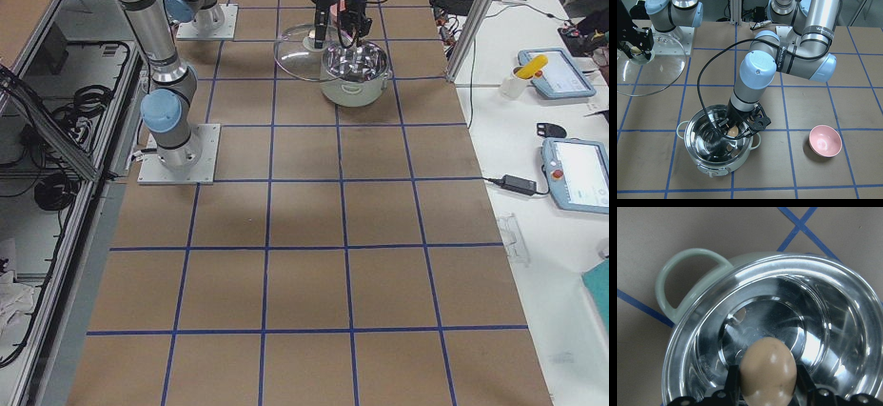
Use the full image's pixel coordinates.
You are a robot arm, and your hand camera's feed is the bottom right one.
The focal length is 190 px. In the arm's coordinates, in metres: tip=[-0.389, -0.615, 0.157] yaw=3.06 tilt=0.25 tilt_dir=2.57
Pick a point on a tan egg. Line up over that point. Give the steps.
Tan egg: at (768, 370)
Where the gripper would land: (765, 376)
Offset right in the picture: about -0.006 m
Offset up in the picture: about 0.019 m
Picture right, in the arm's axes = (cos(yaw), sin(yaw)) = (cos(3.06), sin(3.06)) = (-0.997, 0.082)
Picture up, in the arm's axes = (-sin(yaw), cos(yaw)) = (-0.082, -0.997)
Move = offset right * picture right + offset up * picture up = -0.006 * (-0.997, 0.082) + 0.019 * (-0.082, -0.997) = (0.004, -0.019) m
Goal = tip + move = (-0.389, -0.615) + (0.004, -0.019) = (-0.385, -0.634) m
Distance to move = sqrt(0.004^2 + (-0.019)^2) = 0.019 m
Lined up already (within 0.02 m)? 0.019 < 0.02, so yes
